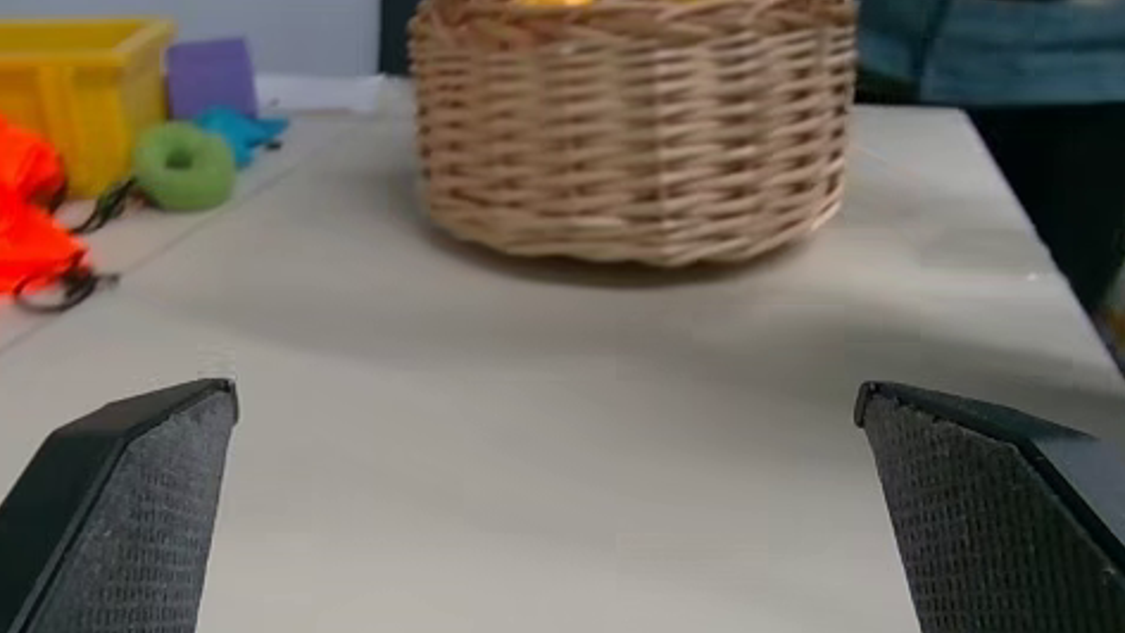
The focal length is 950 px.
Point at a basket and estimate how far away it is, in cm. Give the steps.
Pixel: (636, 127)
Edges: (412, 48), (855, 9)
Size in pixels = √((855 - 412)² + (48 - 9)²) = 445 px
Real size ≈ 17.9 cm
Distance from the camera = focal length × real size / size in pixels = 950 × 17.9 / 445 = 38.2 cm
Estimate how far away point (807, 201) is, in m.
0.389
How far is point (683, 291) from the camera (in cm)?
37.4
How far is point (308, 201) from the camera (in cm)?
49.0
